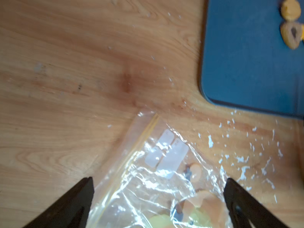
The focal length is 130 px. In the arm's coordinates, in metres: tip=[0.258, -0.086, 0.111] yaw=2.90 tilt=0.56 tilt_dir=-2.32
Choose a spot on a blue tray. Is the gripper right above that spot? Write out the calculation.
Blue tray: at (252, 60)
Spot straight below the gripper: (139, 149)
Error right in the image: about 0.205 m
Error up in the image: about 0.138 m
Image right, in the arm's axes = (cos(yaw), sin(yaw)) = (cos(2.90), sin(2.90)) = (-0.971, 0.239)
Image up, in the arm's axes = (-sin(yaw), cos(yaw)) = (-0.239, -0.971)
Move = error right * image right + error up * image up = 0.205 * (-0.971, 0.239) + 0.138 * (-0.239, -0.971) = (-0.232, -0.085) m
Target = tip + move = (0.258, -0.086) + (-0.232, -0.085) = (0.026, -0.171) m
Distance to move = sqrt((-0.232)^2 + (-0.085)^2) = 0.247 m
Lined up (within 0.02 m)? 0.247 >= 0.02, so no
